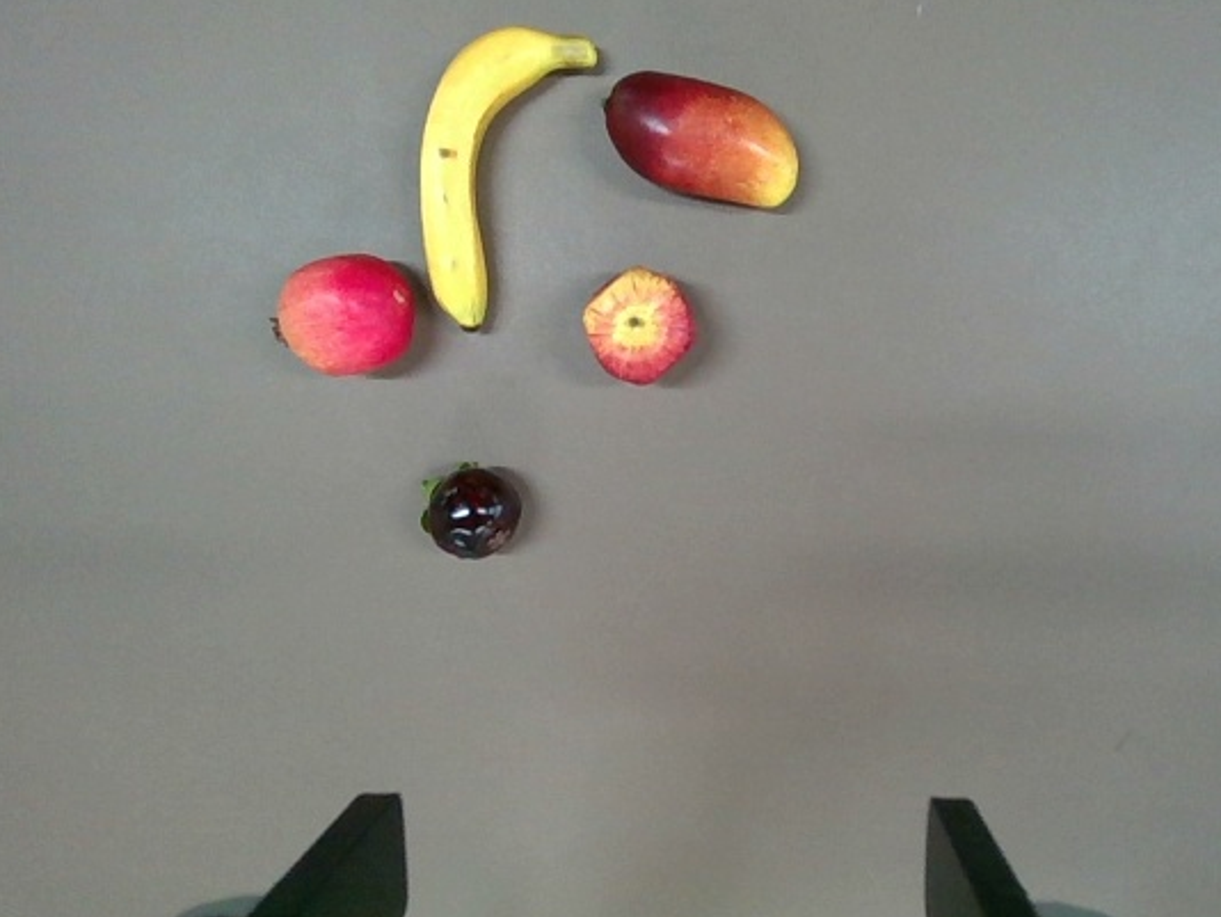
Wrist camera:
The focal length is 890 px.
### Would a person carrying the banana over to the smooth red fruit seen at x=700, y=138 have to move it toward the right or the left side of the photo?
right

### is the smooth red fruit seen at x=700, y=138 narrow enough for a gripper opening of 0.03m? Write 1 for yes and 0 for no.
0

